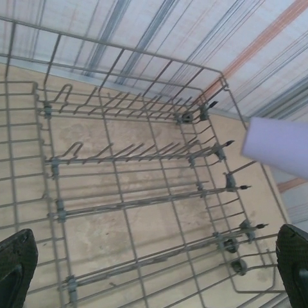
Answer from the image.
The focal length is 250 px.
> Tell me if the rack at pixel (109, 206) is beyond 300 mm from the camera.
yes
> Tell me whether point (147, 64) is closer to the camera than the lavender cup at pixel (299, 150).
no
> Please report the distance between the lens and point (92, 115). Give it in millimetres. A rough figure will do.
The camera is 539 mm from point (92, 115).
> Distance of point (267, 34) from the lens (millimetres)? A rough figure will do.
592 mm from the camera.
> What's the front-to-back distance from point (30, 168) to point (90, 32), relative to the camera (millimetres)? A rough figure will do.
Depth difference is 89 mm.
> Which one is closer up, point (96, 219) or point (276, 115)?
Going with point (96, 219).
> Tell me the distance between the rack at pixel (109, 206) and the lavender cup at pixel (299, 150). Give it in millimetres. A rough figure will do.
About 311 mm apart.
